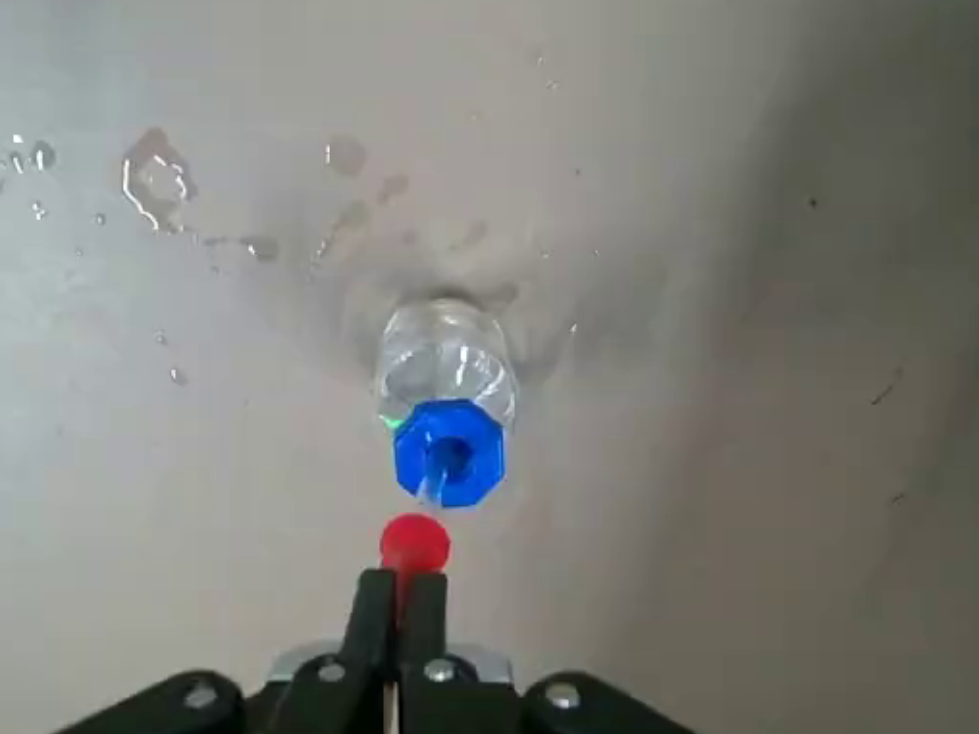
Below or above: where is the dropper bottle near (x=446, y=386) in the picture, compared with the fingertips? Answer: The dropper bottle near (x=446, y=386) appears above the fingertips in the picture.
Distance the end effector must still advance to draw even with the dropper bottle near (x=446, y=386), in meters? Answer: 0.118 m more.
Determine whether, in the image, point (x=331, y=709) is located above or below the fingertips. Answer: Point (x=331, y=709) appears below the fingertips in the image.
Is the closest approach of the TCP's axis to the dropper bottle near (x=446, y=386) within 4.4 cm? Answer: Yep
